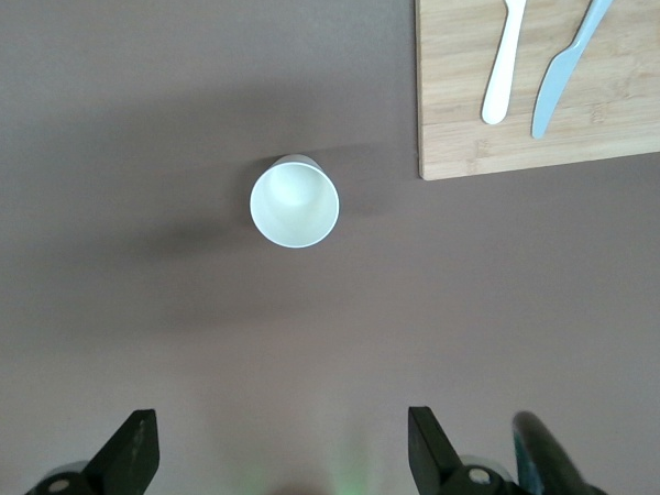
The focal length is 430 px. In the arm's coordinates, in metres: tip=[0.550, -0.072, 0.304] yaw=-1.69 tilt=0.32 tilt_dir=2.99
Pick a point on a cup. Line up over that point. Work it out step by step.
Cup: at (294, 201)
Spot straight below the gripper: (298, 192)
Offset right in the picture ~ -0.004 m
Offset up in the picture ~ -0.010 m
Picture right, in the arm's axes = (cos(yaw), sin(yaw)) = (cos(-1.69), sin(-1.69)) = (-0.119, -0.993)
Picture up, in the arm's axes = (-sin(yaw), cos(yaw)) = (0.993, -0.119)
Move = offset right * picture right + offset up * picture up = -0.004 * (-0.119, -0.993) + (-0.010) * (0.993, -0.119) = (-0.009, 0.005) m
New position = tip + move = (0.550, -0.072) + (-0.009, 0.005) = (0.541, -0.067) m
Length of the move = sqrt((-0.009)**2 + 0.005**2) = 0.010 m
Lined up already (within 0.02 m)? 0.010 < 0.02, so yes
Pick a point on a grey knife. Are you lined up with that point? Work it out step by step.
Grey knife: at (563, 64)
Spot straight below the gripper: (298, 192)
Offset right in the picture ~ 0.241 m
Offset up in the picture ~ 0.119 m
Picture right, in the arm's axes = (cos(yaw), sin(yaw)) = (cos(-1.69), sin(-1.69)) = (-0.119, -0.993)
Picture up, in the arm's axes = (-sin(yaw), cos(yaw)) = (0.993, -0.119)
Move = offset right * picture right + offset up * picture up = 0.241 * (-0.119, -0.993) + 0.119 * (0.993, -0.119) = (0.089, -0.253) m
New position = tip + move = (0.550, -0.072) + (0.089, -0.253) = (0.639, -0.325) m
Length of the move = sqrt(0.089**2 + (-0.253)**2) = 0.268 m
Lined up (within 0.02 m)? 0.268 >= 0.02, so no
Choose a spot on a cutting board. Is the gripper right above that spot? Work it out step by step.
Cutting board: at (607, 113)
Spot straight below the gripper: (298, 192)
Offset right in the picture ~ 0.294 m
Offset up in the picture ~ 0.076 m
Picture right, in the arm's axes = (cos(yaw), sin(yaw)) = (cos(-1.69), sin(-1.69)) = (-0.119, -0.993)
Picture up, in the arm's axes = (-sin(yaw), cos(yaw)) = (0.993, -0.119)
Move = offset right * picture right + offset up * picture up = 0.294 * (-0.119, -0.993) + 0.076 * (0.993, -0.119) = (0.040, -0.301) m
New position = tip + move = (0.550, -0.072) + (0.040, -0.301) = (0.590, -0.373) m
Length of the move = sqrt(0.040**2 + (-0.301)**2) = 0.304 m
Lined up (within 0.02 m)? 0.304 >= 0.02, so no
